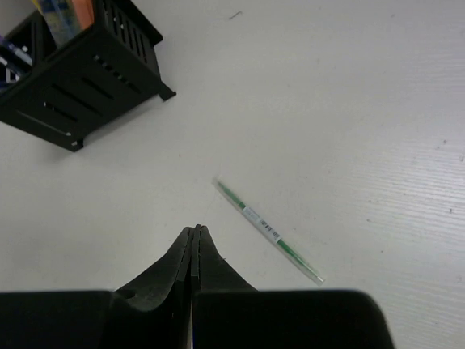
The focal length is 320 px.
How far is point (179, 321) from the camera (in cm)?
4.4
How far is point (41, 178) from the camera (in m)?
0.501
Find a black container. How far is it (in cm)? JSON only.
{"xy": [81, 84], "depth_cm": 36.1}
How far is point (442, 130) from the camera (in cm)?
26.9
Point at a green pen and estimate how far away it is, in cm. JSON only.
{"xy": [263, 226], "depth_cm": 31.7}
